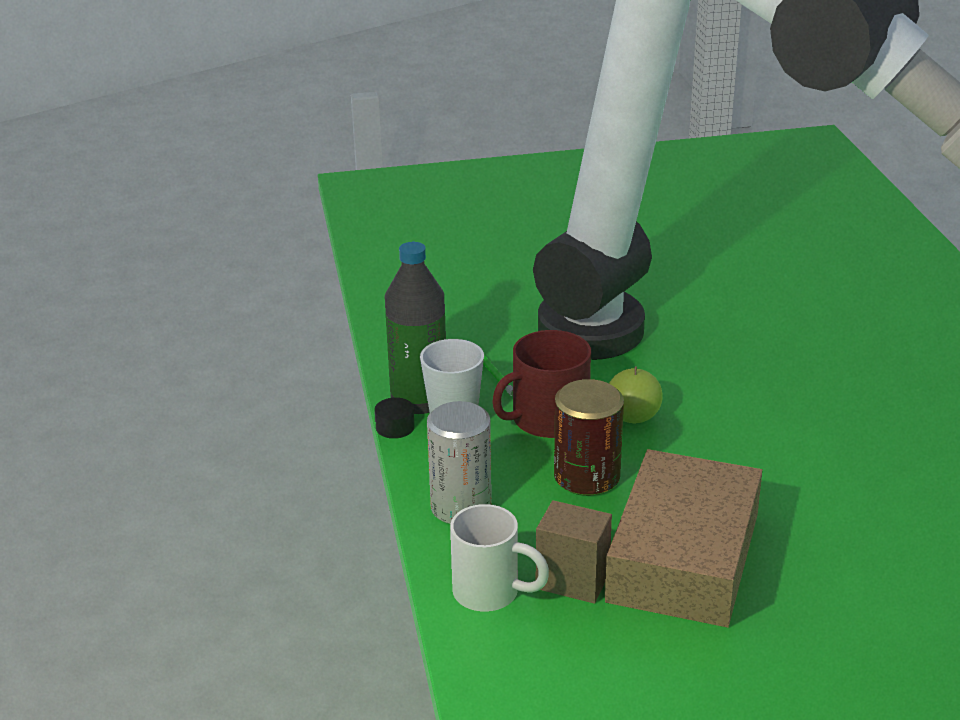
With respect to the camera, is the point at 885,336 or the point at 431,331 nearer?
the point at 431,331

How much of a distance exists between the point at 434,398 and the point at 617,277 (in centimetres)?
29.2

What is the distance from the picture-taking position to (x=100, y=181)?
3.86 meters

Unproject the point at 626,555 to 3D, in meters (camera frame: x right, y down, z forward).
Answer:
(0.143, 0.191, 1.413)

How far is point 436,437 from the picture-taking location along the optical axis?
149.7 cm

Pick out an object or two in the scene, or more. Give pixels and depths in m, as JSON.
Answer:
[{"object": "box", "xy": [574, 550], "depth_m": 1.420}]

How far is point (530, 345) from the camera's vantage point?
5.615 feet

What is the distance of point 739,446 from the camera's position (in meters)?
1.67

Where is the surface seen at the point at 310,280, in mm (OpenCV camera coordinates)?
(-396, -186, 3389)

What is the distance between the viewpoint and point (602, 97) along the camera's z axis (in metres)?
1.65

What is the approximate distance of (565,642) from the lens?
55.19 inches

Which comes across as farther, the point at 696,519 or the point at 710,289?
the point at 710,289

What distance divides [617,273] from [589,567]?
47.5 cm

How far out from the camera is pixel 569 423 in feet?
5.07

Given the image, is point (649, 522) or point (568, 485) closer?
point (649, 522)

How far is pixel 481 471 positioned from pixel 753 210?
834 mm

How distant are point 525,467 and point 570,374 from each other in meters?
0.12

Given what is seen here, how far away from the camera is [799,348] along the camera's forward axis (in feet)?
6.04
